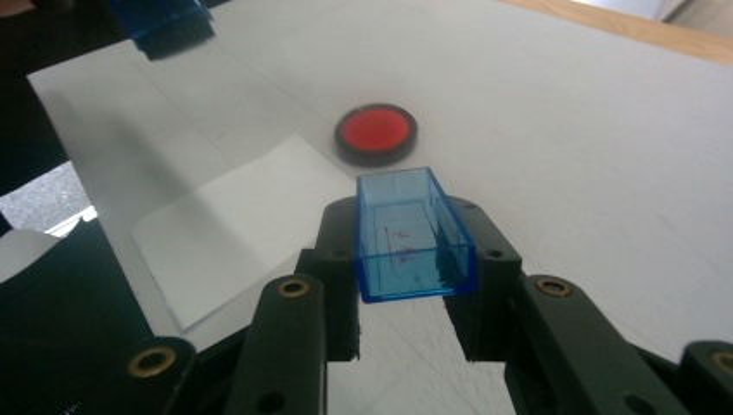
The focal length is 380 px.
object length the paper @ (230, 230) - 15cm
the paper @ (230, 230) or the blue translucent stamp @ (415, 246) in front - the blue translucent stamp
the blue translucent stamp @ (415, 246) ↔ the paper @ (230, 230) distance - 22cm
